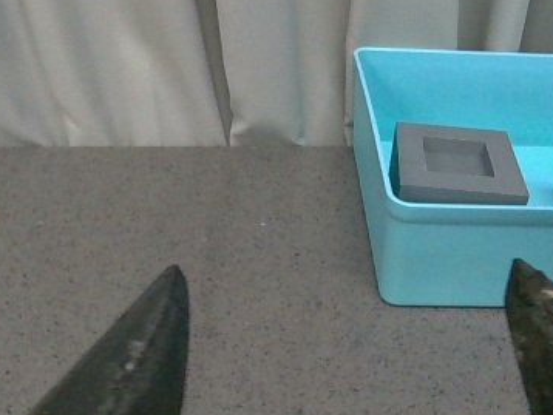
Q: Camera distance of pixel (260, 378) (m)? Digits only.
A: 0.403
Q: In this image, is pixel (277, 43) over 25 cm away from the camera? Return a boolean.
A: True
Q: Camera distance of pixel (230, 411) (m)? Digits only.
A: 0.384
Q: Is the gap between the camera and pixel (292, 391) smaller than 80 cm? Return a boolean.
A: True
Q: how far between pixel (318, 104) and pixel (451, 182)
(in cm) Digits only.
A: 21.4
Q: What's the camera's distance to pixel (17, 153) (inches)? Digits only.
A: 23.7
